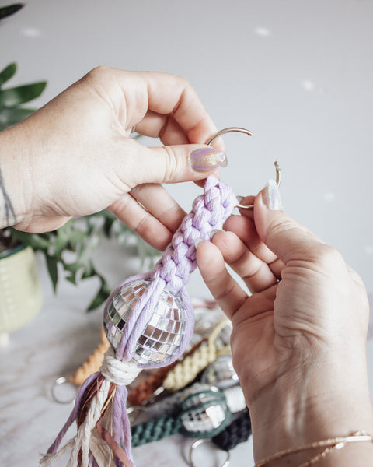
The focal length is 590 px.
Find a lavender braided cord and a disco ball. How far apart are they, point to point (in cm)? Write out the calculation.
Lavender braided cord: pixel (178, 264), depth ≈ 29.8 cm
Disco ball: pixel (154, 330), depth ≈ 27.8 cm
Difference in the image plane ≈ 3.2 cm
Depth difference = 29.8 - 27.8 = 2.0 cm
Distance = sqrt(difference in the image plane^2 + depth difference^2) = sqrt(3.2^2 + 2.0^2) = 3.8 cm
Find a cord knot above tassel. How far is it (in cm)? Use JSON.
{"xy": [118, 370], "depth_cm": 28.1}
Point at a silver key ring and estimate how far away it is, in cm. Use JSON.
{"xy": [249, 135], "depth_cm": 30.4}
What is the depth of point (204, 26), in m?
0.40
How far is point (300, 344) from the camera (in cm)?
27.5
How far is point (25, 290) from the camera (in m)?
0.41
